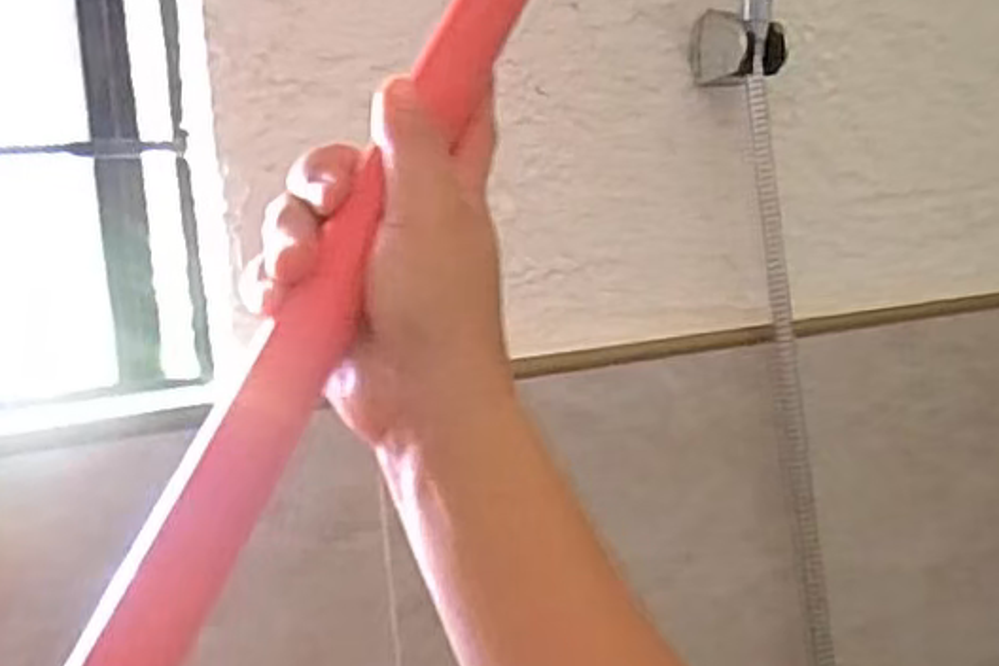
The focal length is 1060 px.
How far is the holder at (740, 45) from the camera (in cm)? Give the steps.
Endpoints: (688, 49), (787, 49)
Actual span ~ 6.7 cm
Span in the image = 787 - 688 = 99 px
Depth = focal length * actual span / span in the image = 1060 * 6.7 / 99 = 71.7 cm
